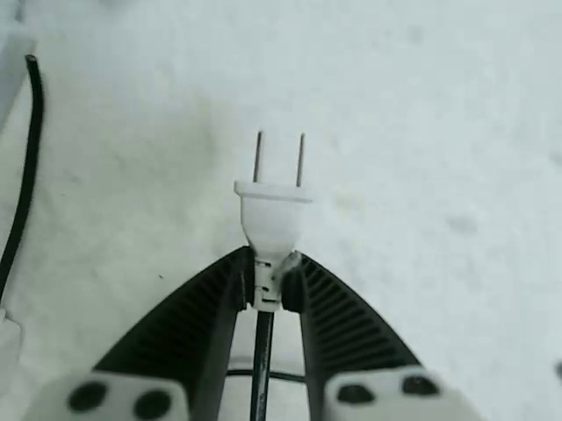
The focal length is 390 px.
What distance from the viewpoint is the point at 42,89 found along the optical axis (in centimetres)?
17.0

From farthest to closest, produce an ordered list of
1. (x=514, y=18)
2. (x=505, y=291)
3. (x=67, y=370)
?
(x=67, y=370)
(x=505, y=291)
(x=514, y=18)

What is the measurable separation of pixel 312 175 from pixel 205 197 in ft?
0.163

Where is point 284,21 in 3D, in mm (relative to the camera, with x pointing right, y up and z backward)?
(-2, 74, -155)

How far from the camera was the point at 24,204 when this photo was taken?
0.621 ft

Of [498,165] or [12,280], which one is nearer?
[498,165]

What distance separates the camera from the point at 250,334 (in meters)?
0.205

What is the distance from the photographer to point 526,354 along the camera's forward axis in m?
0.194

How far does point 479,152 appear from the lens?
0.165m

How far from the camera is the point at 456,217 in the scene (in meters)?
0.175

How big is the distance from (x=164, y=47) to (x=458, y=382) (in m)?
0.210

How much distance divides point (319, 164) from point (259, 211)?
0.054 m

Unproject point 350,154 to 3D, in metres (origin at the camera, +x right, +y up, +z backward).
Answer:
(0.026, 0.024, -0.170)

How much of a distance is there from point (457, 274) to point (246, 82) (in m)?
0.128

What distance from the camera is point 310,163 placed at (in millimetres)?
172

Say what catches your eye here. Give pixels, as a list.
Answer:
- black cord (28,176)
- white two-prong plug (271,208)

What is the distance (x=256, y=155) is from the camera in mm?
168

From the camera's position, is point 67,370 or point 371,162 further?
point 67,370
